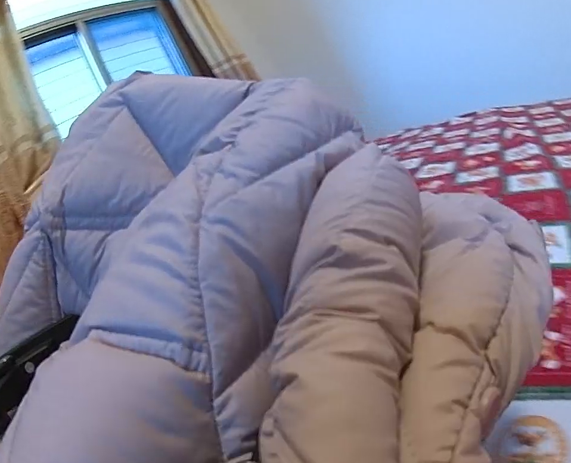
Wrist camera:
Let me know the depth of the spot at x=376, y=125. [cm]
212.9 centimetres
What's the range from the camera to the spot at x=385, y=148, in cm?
114.5 centimetres
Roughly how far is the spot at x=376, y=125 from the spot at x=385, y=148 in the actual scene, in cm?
107.8 centimetres
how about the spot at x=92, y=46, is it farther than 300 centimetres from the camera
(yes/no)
no
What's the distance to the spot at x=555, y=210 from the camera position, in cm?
36.9 centimetres
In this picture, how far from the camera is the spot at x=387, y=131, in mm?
2111 millimetres
